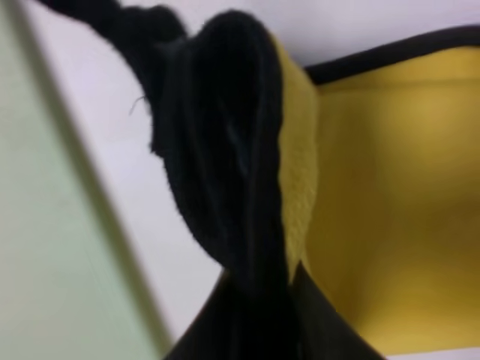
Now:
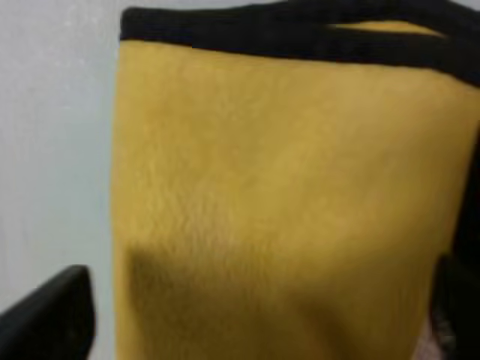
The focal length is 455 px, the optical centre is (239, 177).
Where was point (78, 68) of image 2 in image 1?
out of view
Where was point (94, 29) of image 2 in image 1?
out of view
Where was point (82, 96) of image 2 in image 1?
out of view
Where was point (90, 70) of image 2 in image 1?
out of view
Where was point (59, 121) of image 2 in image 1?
out of view
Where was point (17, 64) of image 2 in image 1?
out of view
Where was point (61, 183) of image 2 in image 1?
out of view
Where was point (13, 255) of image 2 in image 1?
out of view
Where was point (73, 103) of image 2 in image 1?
out of view
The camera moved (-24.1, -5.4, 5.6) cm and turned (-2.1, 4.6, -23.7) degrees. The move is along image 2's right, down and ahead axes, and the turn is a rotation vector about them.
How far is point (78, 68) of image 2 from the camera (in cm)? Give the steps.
Same point in image 1: out of view, so can't triangulate
Estimated depth ≈ 17.6 cm
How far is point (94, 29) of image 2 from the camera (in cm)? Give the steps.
Same point in image 1: out of view, so can't triangulate
Estimated depth ≈ 17.2 cm
